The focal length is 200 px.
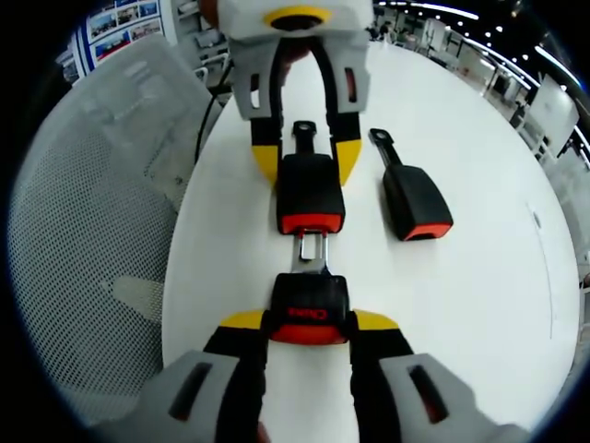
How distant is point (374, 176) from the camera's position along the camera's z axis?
0.186 meters

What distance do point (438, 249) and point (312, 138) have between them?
0.177 m

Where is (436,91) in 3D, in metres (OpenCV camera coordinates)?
(0.393, -0.390, 0.358)

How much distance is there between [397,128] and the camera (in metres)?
0.232

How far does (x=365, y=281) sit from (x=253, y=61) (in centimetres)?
17.9

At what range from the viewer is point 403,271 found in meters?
0.141

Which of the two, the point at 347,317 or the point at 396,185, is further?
the point at 396,185

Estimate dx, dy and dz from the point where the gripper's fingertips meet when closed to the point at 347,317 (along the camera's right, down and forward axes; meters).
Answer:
(0.024, -0.007, -0.017)

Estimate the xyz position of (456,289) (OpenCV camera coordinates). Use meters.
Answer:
(0.143, 0.057, 0.130)

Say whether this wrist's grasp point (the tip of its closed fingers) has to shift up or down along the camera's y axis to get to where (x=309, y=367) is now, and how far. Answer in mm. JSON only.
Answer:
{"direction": "down", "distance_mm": 36}

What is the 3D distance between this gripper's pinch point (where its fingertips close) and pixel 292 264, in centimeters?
4.0

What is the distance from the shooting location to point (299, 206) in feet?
0.447

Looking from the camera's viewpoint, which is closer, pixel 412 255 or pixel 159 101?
pixel 412 255

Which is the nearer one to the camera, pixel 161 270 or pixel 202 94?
pixel 161 270

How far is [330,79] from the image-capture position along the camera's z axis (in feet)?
0.357

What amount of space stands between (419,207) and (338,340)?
11.5 cm

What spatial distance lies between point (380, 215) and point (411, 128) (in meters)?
0.184

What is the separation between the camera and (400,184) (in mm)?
148

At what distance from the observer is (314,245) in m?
0.151

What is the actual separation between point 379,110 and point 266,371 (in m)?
0.356

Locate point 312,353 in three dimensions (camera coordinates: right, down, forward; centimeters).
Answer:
(0.8, 8.8, 11.5)

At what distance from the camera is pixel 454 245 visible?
149 mm

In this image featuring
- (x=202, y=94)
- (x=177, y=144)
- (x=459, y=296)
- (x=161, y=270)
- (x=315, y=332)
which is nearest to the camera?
(x=315, y=332)

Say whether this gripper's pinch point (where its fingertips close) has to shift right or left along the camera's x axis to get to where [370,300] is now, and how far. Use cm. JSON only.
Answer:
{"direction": "right", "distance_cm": 4.8}

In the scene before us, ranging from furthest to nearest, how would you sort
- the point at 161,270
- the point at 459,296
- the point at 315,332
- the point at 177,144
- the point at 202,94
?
the point at 202,94 > the point at 177,144 > the point at 161,270 > the point at 459,296 > the point at 315,332

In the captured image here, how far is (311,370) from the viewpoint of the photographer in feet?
0.357

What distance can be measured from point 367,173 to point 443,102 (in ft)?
1.370
